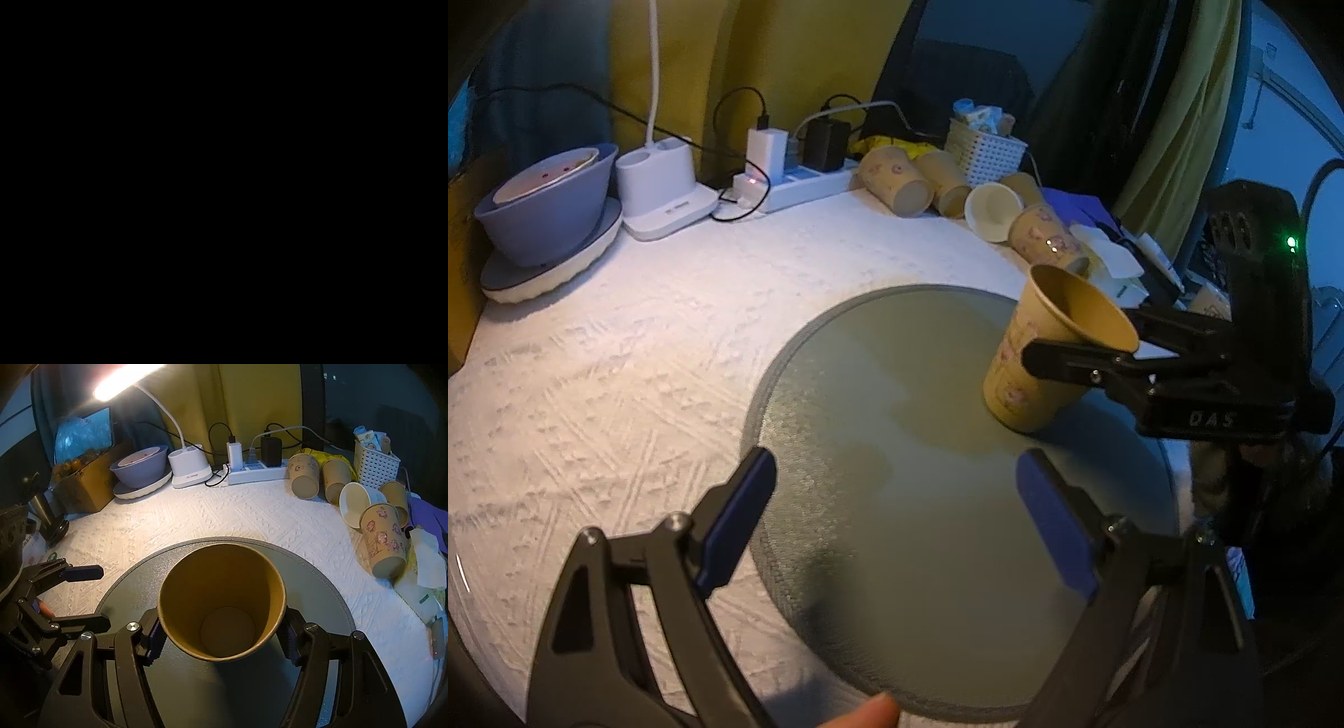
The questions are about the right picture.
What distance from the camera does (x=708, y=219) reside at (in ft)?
0.976

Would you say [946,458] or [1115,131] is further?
[1115,131]

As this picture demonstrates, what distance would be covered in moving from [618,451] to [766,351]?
0.111 meters

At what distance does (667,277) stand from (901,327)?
0.192 meters

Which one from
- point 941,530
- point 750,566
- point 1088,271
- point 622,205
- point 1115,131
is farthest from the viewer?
point 1115,131

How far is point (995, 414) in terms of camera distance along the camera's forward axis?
0.678 feet

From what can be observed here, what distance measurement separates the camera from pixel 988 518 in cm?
16.2

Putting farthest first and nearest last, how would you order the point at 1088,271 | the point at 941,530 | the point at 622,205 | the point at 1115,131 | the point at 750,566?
the point at 1115,131
the point at 1088,271
the point at 622,205
the point at 941,530
the point at 750,566

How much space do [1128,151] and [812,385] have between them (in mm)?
1166

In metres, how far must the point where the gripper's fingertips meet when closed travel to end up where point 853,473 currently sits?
0.044

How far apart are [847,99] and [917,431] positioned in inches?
15.94

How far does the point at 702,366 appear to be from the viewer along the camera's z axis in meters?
0.184

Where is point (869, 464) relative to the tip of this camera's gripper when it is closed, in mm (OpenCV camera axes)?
(-13, 17, 39)

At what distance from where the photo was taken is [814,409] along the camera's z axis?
18.3 cm

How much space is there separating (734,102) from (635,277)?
0.760 feet

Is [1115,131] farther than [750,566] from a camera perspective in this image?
Yes

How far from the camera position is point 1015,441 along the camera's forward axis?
20.2cm

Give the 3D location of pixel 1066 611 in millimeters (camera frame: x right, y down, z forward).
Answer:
(92, 133, 131)

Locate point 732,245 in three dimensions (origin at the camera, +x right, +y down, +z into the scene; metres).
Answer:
(-0.148, -0.107, 0.274)

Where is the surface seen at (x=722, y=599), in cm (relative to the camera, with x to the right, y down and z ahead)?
(-7.4, 10.1, 10.7)

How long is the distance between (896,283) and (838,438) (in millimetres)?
160

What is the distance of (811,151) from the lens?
356 millimetres

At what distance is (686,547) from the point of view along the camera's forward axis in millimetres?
65

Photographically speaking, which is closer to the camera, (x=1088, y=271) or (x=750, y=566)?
(x=750, y=566)

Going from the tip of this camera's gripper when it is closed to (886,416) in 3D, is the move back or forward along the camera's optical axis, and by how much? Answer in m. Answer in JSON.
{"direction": "forward", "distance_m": 0.061}

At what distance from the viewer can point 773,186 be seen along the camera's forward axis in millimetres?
321

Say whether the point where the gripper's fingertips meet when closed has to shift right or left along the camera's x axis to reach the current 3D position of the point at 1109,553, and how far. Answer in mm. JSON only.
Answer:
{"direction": "right", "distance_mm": 54}
